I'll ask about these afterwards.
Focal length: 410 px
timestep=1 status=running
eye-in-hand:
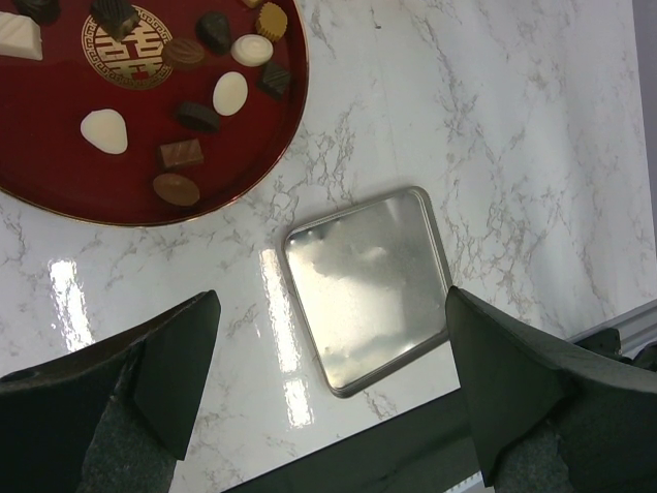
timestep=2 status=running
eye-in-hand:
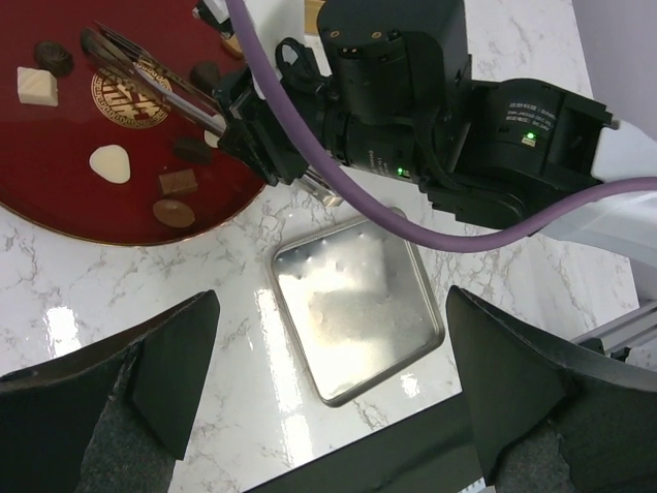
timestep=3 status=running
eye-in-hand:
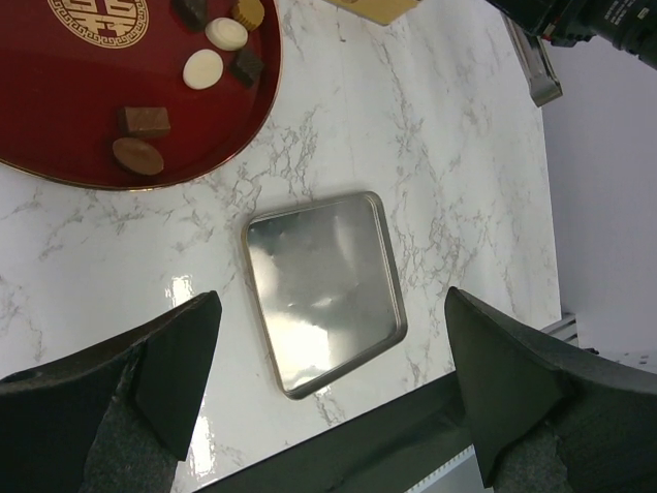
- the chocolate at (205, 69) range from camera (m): 0.344
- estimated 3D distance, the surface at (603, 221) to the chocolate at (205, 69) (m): 0.770
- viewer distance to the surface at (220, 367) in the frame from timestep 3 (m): 0.360
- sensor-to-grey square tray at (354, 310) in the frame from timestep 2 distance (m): 0.468
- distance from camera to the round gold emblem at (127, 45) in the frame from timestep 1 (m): 0.336
